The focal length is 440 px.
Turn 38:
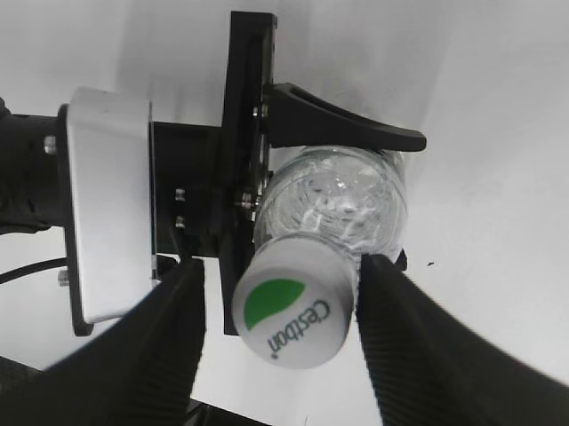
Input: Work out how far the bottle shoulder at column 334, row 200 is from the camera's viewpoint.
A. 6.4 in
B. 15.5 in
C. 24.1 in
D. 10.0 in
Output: A
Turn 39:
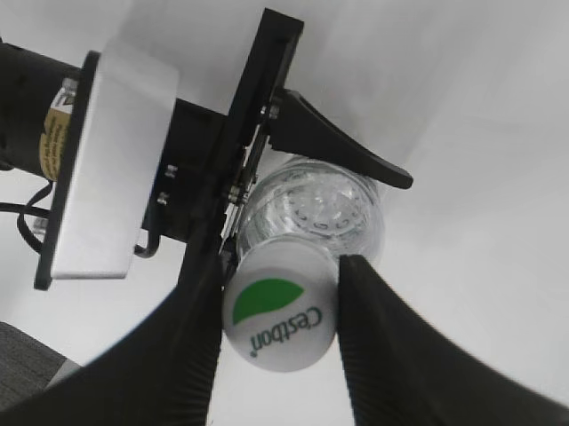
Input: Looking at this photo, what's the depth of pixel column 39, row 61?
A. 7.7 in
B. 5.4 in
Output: A
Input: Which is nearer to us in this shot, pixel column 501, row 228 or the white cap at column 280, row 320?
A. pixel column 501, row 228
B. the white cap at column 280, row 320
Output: B
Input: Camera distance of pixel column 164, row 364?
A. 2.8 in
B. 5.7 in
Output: A
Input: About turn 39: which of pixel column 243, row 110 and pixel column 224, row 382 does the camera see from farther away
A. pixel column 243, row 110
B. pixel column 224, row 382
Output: B
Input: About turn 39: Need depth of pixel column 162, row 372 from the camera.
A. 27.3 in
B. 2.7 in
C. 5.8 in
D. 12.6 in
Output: B
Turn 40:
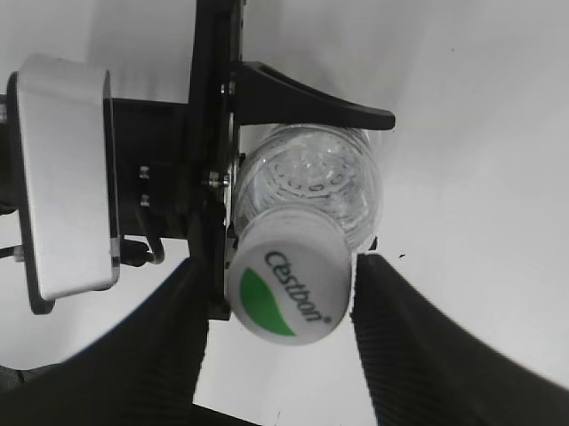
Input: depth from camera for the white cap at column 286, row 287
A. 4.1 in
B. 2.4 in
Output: A
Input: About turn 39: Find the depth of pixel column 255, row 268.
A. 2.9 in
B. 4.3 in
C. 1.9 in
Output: B
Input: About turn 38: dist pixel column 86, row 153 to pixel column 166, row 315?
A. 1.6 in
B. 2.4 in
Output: B
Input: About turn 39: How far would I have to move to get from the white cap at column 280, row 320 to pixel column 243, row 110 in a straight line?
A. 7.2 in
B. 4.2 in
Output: B
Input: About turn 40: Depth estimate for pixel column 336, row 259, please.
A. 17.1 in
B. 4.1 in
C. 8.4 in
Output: B
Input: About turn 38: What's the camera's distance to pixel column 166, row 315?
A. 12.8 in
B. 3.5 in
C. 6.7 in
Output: B
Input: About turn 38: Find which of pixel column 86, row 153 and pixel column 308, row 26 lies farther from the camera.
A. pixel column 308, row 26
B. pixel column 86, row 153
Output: A
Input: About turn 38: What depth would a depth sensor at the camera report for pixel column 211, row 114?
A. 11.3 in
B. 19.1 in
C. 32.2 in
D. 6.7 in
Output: A
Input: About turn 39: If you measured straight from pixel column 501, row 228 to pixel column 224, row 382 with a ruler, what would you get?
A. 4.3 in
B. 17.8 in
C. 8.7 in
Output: C
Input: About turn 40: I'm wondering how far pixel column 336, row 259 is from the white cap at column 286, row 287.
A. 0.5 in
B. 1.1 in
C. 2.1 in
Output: A
